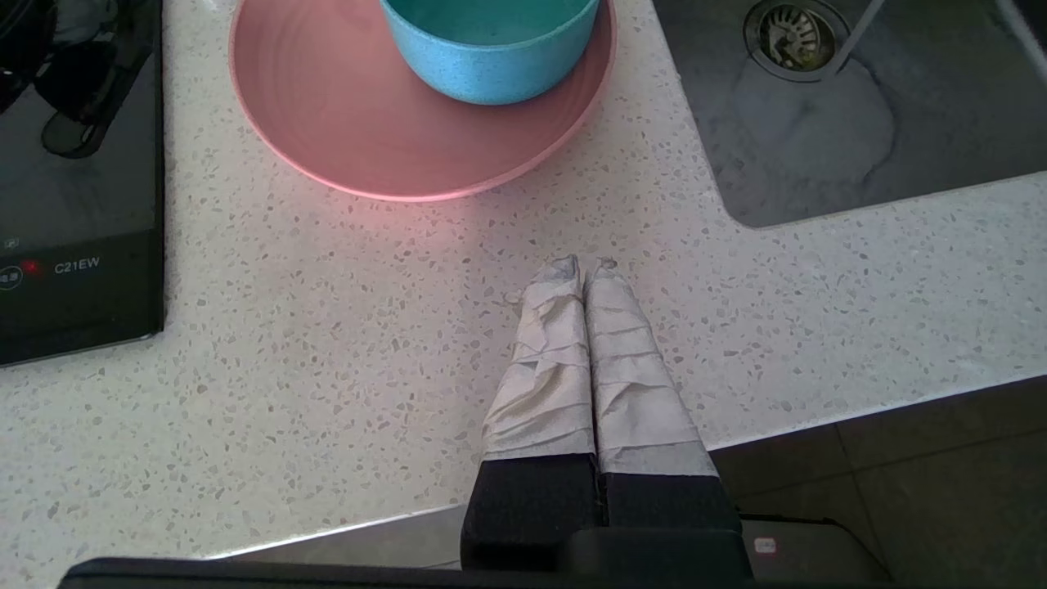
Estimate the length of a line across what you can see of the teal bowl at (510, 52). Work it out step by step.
True span ≈ 9.5 cm
Endpoints: (400, 52), (583, 52)
Span in the image = 583 − 400 = 183 px
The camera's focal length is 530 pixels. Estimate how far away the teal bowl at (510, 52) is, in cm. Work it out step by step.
Distance from the camera = focal length × true span ÷ span in the image = 530 × 9.5 ÷ 183 = 27.5 cm
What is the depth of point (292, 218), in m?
0.284
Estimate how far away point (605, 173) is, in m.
0.295
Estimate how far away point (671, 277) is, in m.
0.278
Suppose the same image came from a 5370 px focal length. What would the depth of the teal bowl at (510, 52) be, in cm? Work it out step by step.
Distance from the camera = focal length × true span ÷ span in the image = 5370 × 9.5 ÷ 183 = 278.8 cm
